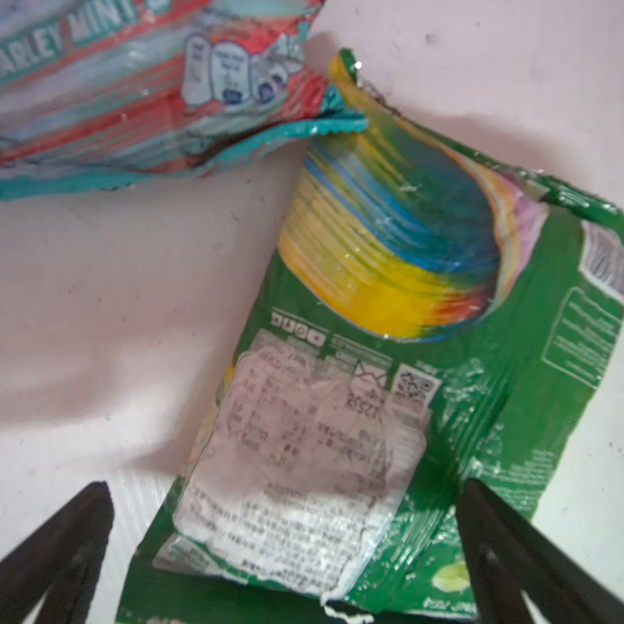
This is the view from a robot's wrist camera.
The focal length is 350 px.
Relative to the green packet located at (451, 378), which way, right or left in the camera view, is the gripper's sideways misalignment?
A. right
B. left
B. left
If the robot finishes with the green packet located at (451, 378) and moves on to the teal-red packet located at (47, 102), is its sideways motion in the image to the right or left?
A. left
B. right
A. left
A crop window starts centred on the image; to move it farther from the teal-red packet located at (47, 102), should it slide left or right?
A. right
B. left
A. right
